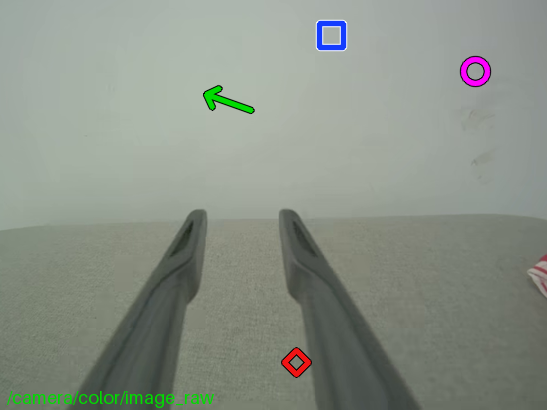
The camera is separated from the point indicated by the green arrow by 56.0 centimetres.
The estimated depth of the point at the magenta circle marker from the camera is 51.2 centimetres.
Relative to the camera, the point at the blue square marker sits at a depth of 50.2 centimetres.
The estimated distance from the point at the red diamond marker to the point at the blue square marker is 51.7 centimetres.
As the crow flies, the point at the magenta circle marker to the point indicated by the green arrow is 49.2 centimetres.
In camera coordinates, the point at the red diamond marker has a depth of 22.4 centimetres.
